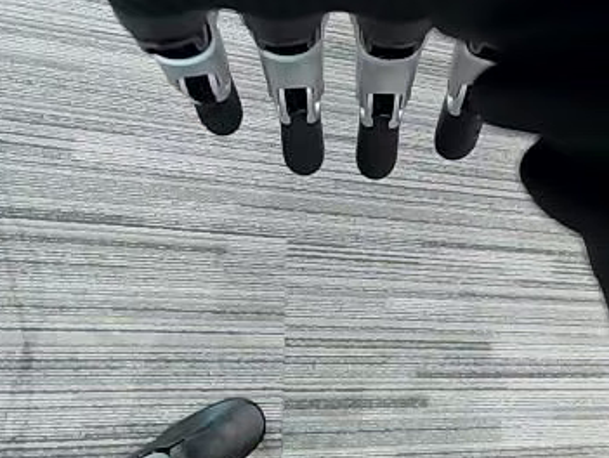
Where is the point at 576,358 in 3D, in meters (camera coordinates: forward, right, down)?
(0.683, 0.363, 0.174)

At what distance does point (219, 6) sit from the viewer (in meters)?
0.092

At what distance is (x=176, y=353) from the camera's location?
56.8 centimetres

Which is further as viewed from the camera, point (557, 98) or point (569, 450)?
point (569, 450)

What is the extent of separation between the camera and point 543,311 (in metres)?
0.687

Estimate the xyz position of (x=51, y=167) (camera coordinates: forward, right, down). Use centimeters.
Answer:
(59.6, -26.6, -6.4)

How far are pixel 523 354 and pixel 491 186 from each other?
22.8 centimetres

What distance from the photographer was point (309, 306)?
61.0cm

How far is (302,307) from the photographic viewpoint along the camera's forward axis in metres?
0.608

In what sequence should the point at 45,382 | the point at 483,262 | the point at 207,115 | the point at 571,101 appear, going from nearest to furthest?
the point at 571,101, the point at 207,115, the point at 45,382, the point at 483,262

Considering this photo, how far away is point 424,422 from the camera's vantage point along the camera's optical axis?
0.611 meters

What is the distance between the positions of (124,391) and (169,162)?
0.249 metres

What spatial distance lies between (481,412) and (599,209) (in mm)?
640

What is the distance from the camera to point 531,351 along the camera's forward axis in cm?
66.9

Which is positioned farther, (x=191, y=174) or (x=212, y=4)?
(x=191, y=174)

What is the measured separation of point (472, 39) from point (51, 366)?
57.1 centimetres

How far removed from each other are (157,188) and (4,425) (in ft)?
0.886

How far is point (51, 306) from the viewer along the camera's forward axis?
561 mm

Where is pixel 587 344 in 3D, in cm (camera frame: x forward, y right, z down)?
(69.2, 38.2, 15.7)

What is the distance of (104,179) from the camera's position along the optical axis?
603 millimetres

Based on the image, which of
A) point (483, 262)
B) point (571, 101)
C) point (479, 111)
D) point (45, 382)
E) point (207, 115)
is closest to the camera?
point (571, 101)

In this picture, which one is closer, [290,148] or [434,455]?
[290,148]

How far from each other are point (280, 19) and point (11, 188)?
57.1cm
